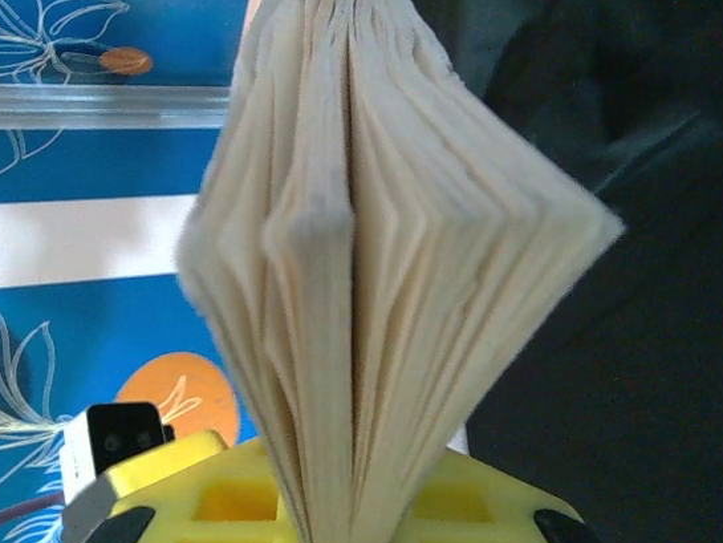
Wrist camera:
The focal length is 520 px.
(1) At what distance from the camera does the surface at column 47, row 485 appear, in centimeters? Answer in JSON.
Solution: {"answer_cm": 60.3}
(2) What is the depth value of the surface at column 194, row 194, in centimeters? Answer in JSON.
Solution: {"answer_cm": 71.8}
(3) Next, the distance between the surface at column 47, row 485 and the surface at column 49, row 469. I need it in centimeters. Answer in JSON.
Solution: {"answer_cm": 1.8}
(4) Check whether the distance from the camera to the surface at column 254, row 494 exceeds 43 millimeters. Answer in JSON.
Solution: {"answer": true}
